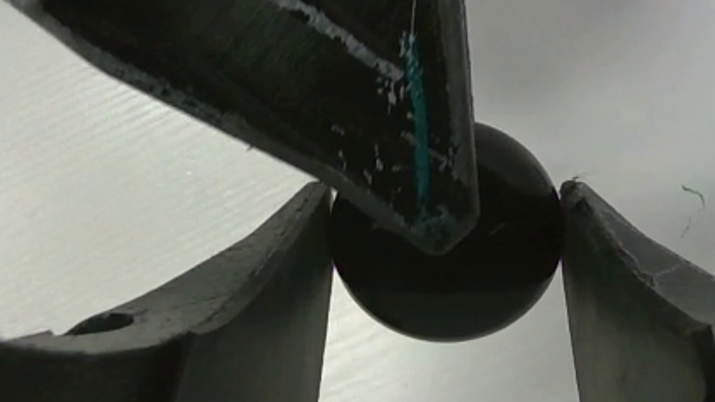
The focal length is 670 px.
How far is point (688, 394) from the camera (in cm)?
6.9
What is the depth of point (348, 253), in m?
0.135
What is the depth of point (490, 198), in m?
0.131
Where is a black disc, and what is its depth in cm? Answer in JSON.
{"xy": [464, 292], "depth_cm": 13.6}
